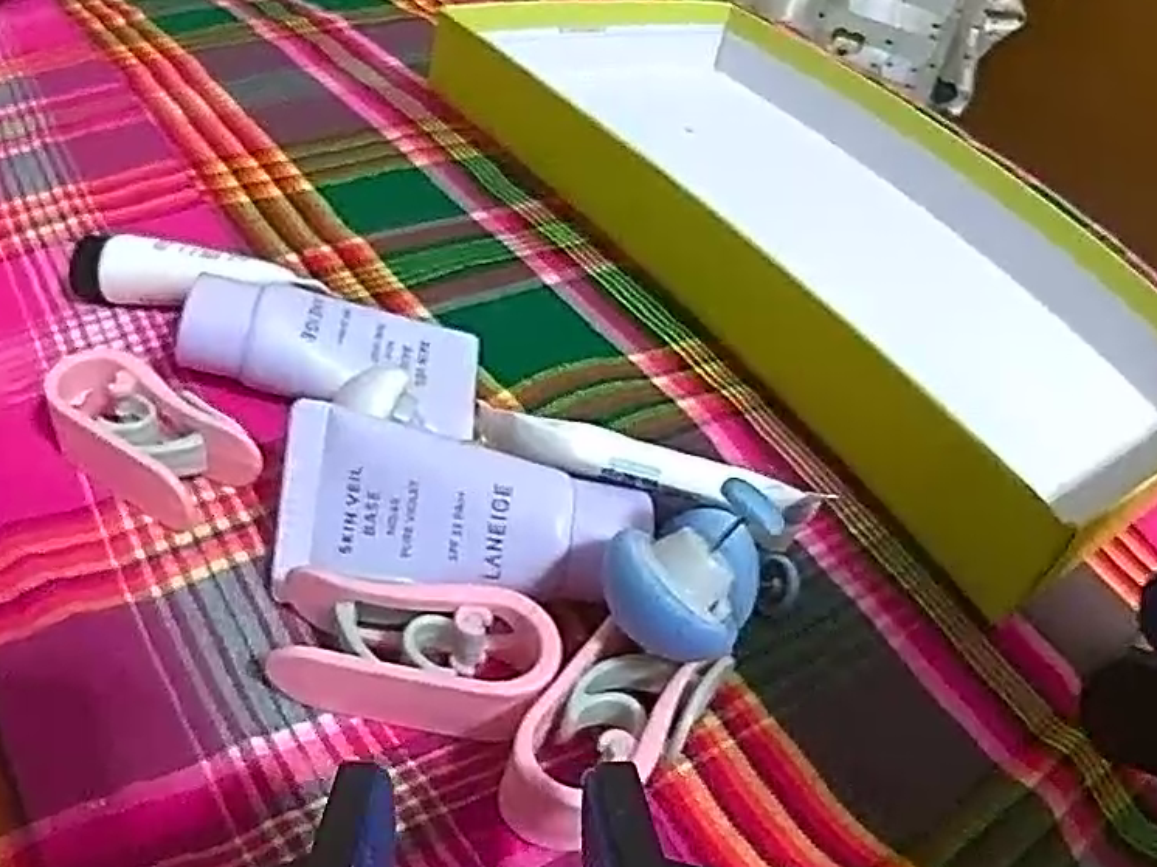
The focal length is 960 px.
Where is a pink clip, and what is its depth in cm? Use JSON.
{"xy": [137, 438], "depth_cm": 18.8}
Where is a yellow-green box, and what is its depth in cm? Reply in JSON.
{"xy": [982, 362], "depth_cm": 26.7}
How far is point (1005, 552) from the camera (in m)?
0.19
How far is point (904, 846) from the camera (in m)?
0.16
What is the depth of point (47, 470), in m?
0.19
